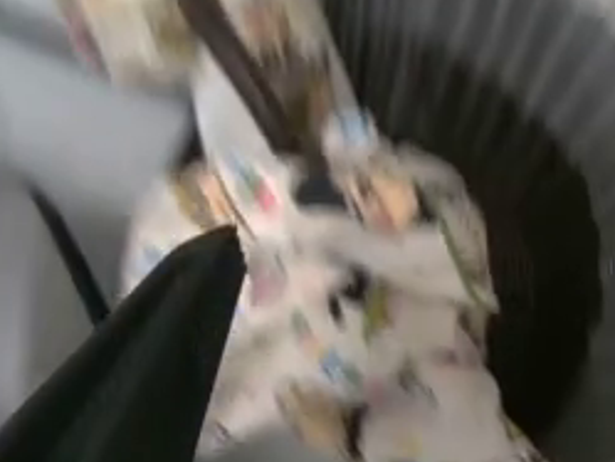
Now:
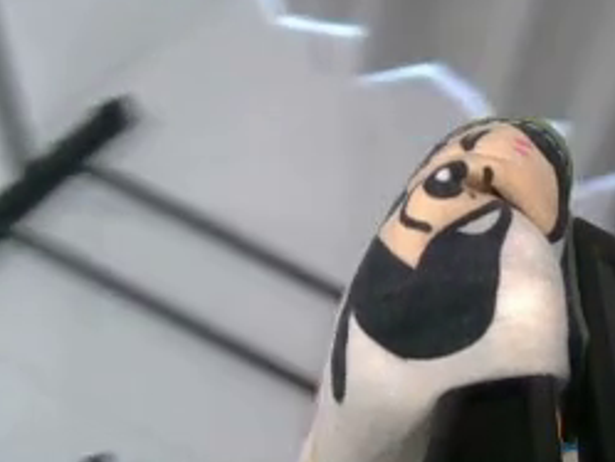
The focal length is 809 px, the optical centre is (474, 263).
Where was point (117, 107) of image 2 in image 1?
out of view
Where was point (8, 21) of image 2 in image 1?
out of view
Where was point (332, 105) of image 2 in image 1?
out of view
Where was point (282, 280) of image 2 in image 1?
out of view
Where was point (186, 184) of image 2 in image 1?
out of view
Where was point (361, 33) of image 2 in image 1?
out of view
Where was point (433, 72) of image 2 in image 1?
out of view
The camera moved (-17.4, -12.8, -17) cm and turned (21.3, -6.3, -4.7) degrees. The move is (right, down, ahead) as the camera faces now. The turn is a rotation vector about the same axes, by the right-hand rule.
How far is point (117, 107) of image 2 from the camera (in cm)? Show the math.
Match in image 1: out of view, so can't triangulate
Depth by eye ~ 120.7 cm
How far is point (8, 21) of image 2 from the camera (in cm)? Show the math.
Match in image 1: out of view, so can't triangulate
Depth by eye ~ 128.8 cm
